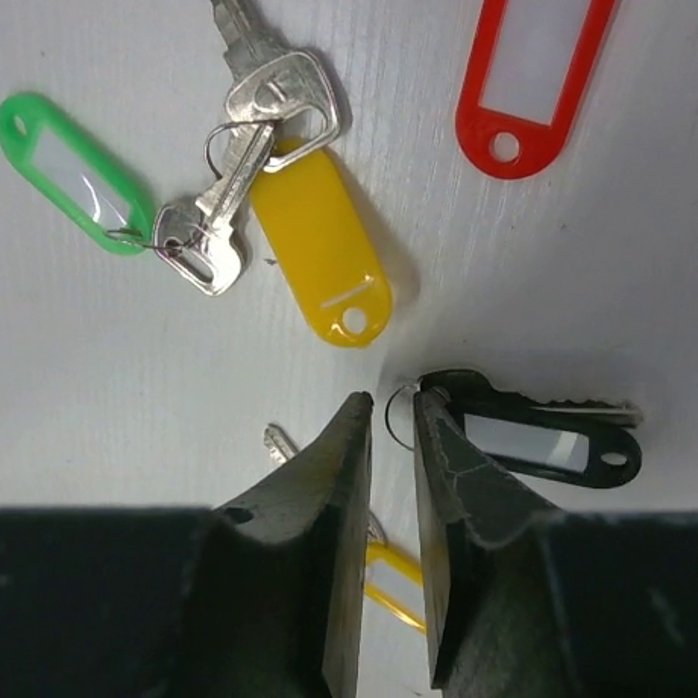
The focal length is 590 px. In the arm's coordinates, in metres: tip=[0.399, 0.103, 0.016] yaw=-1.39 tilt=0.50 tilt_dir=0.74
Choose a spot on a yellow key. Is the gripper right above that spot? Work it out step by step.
Yellow key: at (311, 223)
Spot straight below the gripper: (399, 391)
Gap right in the image ≈ -0.018 m
Gap up in the image ≈ 0.045 m
Image right, in the arm's axes = (cos(yaw), sin(yaw)) = (cos(-1.39), sin(-1.39)) = (0.180, -0.984)
Image up, in the arm's axes = (-sin(yaw), cos(yaw)) = (0.984, 0.180)
Move = gap right × image right + gap up × image up = -0.018 × (0.180, -0.984) + 0.045 × (0.984, 0.180) = (0.041, 0.026) m
New position = tip + move = (0.399, 0.103) + (0.041, 0.026) = (0.440, 0.129) m
Length of the move = √(0.041² + 0.026²) = 0.049 m
Lined up (within 0.02 m)? 0.049 ≥ 0.02, so no
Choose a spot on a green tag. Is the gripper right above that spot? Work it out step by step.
Green tag: at (99, 193)
Spot straight below the gripper: (399, 391)
Gap right in the image ≈ -0.079 m
Gap up in the image ≈ 0.047 m
Image right, in the arm's axes = (cos(yaw), sin(yaw)) = (cos(-1.39), sin(-1.39)) = (0.180, -0.984)
Image up, in the arm's axes = (-sin(yaw), cos(yaw)) = (0.984, 0.180)
Move = gap right × image right + gap up × image up = -0.079 × (0.180, -0.984) + 0.047 × (0.984, 0.180) = (0.032, 0.086) m
New position = tip + move = (0.399, 0.103) + (0.032, 0.086) = (0.431, 0.189) m
Length of the move = √(0.032² + 0.086²) = 0.092 m
Lined up (within 0.02 m)? 0.092 ≥ 0.02, so no
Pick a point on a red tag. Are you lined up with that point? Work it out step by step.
Red tag: at (513, 120)
Spot straight below the gripper: (399, 391)
Gap right in the image ≈ 0.024 m
Gap up in the image ≈ 0.069 m
Image right, in the arm's axes = (cos(yaw), sin(yaw)) = (cos(-1.39), sin(-1.39)) = (0.180, -0.984)
Image up, in the arm's axes = (-sin(yaw), cos(yaw)) = (0.984, 0.180)
Move = gap right × image right + gap up × image up = 0.024 × (0.180, -0.984) + 0.069 × (0.984, 0.180) = (0.072, -0.011) m
New position = tip + move = (0.399, 0.103) + (0.072, -0.011) = (0.471, 0.092) m
Length of the move = √(0.072² + (-0.011)²) = 0.073 m
Lined up (within 0.02 m)? 0.073 ≥ 0.02, so no
